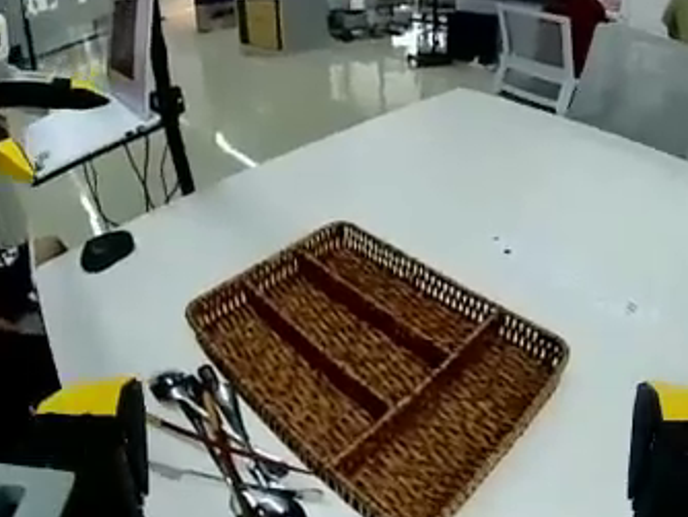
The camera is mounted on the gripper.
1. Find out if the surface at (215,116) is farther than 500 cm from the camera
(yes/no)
No.
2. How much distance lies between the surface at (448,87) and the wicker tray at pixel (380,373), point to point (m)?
Around 3.81 m.
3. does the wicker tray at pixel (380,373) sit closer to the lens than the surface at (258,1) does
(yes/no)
Yes.
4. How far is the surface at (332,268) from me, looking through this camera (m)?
Around 0.60 m.
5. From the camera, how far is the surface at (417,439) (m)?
Around 0.39 m.
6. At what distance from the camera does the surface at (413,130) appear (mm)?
Around 955 mm.
